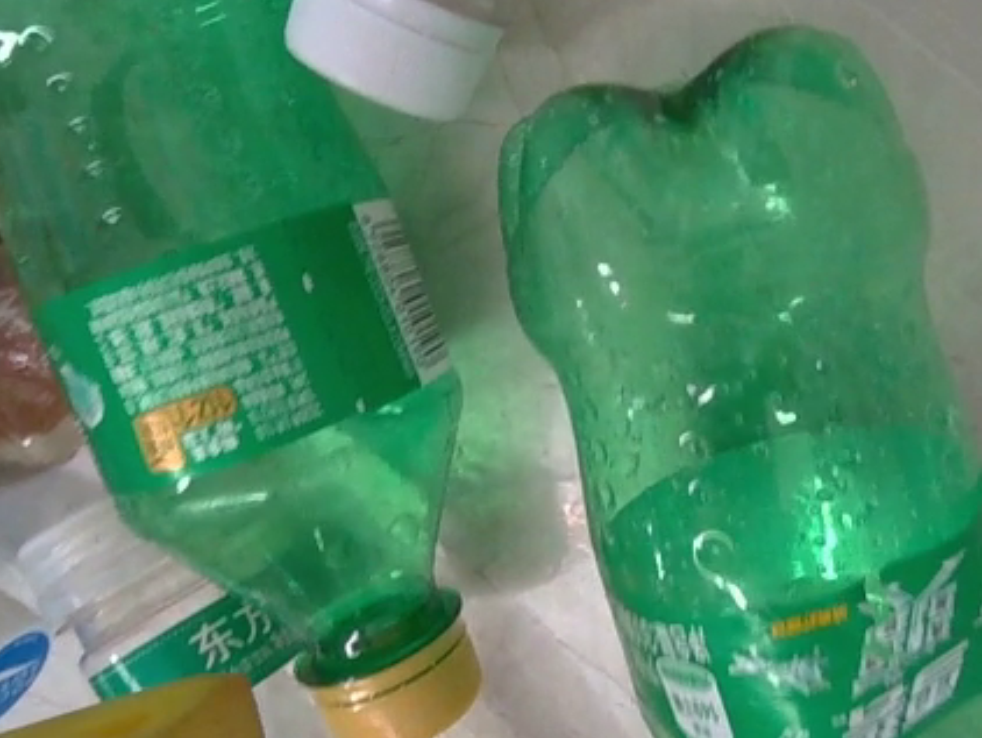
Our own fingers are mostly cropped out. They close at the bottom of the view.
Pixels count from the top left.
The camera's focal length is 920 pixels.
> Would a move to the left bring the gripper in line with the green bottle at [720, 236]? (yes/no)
No.
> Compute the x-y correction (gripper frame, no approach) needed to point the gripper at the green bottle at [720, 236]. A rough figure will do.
Move 1 centimeter to the right and 4 centimeters up.
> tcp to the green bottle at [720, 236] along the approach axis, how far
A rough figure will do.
5 centimeters in the pointing direction.
